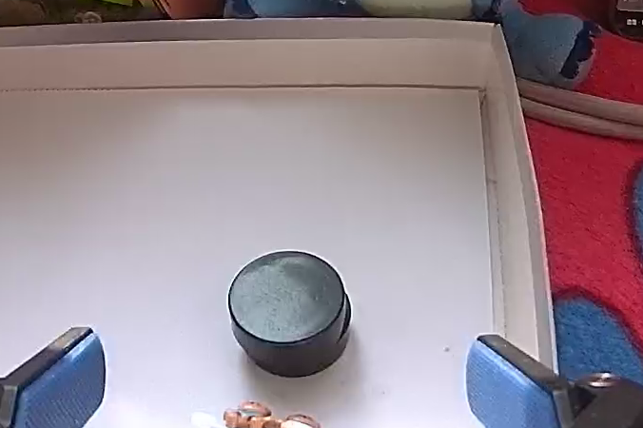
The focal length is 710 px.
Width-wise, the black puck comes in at 3.3 cm.
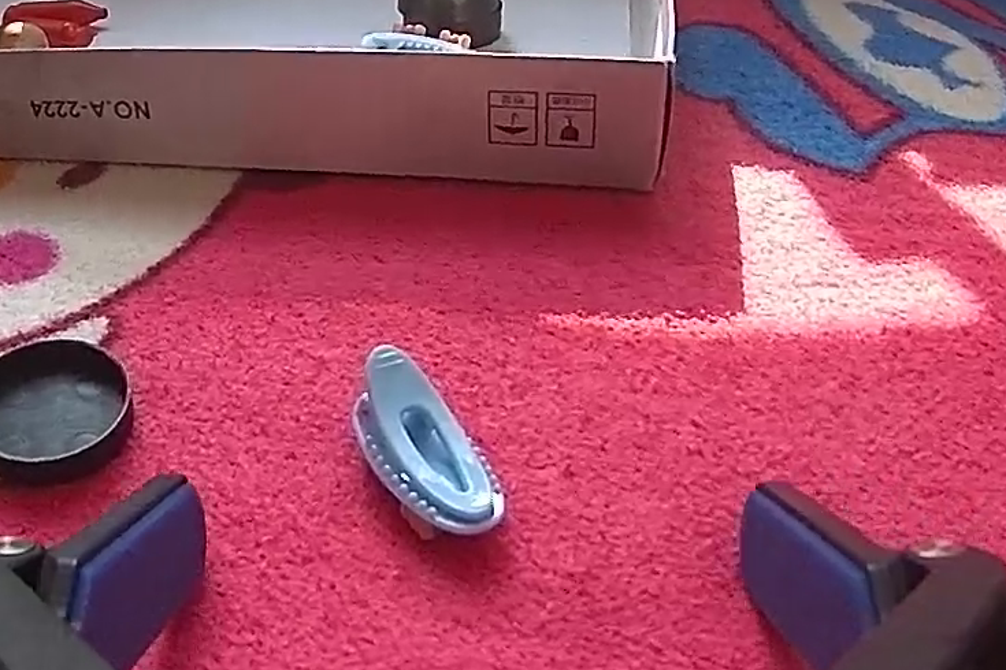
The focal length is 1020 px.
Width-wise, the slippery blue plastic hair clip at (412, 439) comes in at 1.7 cm.
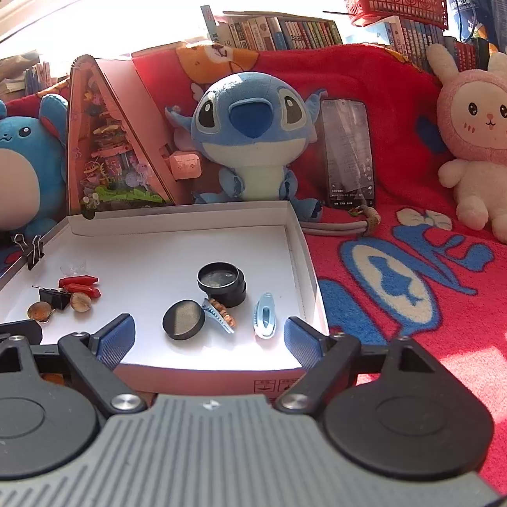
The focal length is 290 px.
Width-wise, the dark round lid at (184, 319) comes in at 3.3 cm.
